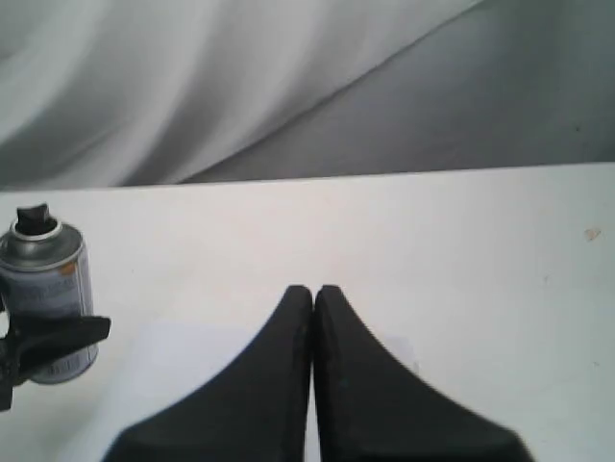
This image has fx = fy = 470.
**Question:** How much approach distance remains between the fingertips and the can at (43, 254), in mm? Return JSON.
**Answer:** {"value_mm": 197}

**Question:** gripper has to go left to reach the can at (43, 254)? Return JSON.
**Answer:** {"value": true}

